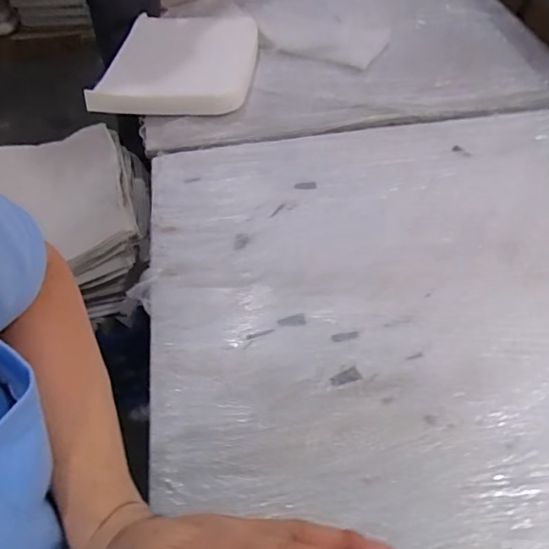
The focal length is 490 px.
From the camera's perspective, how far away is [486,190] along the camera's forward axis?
43.48 inches

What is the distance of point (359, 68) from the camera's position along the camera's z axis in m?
1.39

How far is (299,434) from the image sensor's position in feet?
2.56

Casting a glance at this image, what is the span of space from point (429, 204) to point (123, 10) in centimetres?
120.5

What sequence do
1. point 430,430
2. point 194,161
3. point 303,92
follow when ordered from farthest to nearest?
point 303,92 > point 194,161 > point 430,430

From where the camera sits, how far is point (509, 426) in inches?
30.51

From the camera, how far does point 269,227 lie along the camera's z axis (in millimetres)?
1044

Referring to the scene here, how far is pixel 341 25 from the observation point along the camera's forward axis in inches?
60.42

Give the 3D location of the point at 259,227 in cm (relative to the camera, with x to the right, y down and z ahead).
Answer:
(-3.3, -10.0, 104.2)

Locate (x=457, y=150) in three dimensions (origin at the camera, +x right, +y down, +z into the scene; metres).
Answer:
(0.439, -0.299, 1.179)

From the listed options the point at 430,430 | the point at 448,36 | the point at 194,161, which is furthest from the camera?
the point at 448,36

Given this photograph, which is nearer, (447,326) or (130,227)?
(447,326)

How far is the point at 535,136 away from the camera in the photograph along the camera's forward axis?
3.984 feet

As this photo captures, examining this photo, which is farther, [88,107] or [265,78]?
[265,78]

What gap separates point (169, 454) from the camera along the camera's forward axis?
2.505 feet

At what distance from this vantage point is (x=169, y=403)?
2.659 feet

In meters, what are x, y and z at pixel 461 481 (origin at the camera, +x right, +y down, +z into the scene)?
(0.274, 0.304, 0.731)

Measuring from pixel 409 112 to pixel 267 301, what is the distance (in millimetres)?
681

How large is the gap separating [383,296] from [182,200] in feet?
1.65

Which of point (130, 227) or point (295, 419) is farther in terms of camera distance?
point (130, 227)

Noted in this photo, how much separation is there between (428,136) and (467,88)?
10.37 inches

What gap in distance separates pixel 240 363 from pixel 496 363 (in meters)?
0.44

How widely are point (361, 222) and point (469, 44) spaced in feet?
2.65
